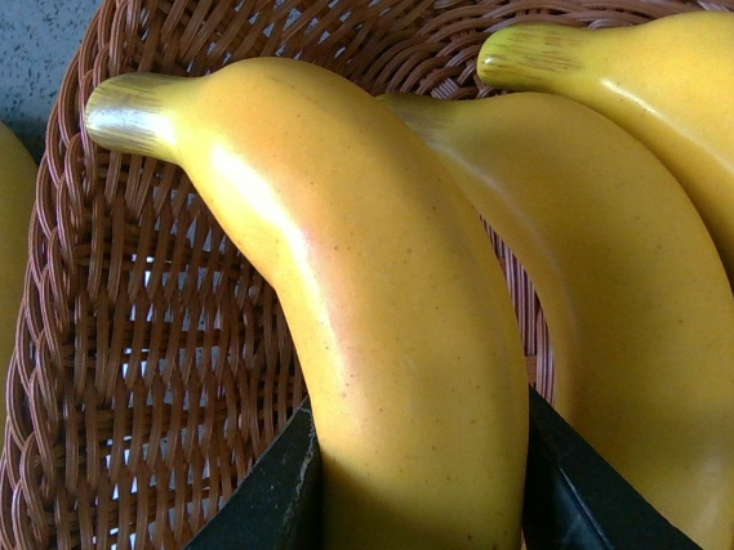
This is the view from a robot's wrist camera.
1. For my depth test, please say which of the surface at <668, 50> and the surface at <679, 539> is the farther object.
surface at <668, 50>
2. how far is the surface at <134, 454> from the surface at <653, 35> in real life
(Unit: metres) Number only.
0.168
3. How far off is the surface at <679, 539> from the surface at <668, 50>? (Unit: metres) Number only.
0.100
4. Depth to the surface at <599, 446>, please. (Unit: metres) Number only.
0.102
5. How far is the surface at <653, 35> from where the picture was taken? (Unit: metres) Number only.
0.114
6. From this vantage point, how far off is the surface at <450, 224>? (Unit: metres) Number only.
0.075
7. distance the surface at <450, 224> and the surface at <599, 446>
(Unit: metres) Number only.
0.061
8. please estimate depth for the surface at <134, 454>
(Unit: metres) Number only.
0.142
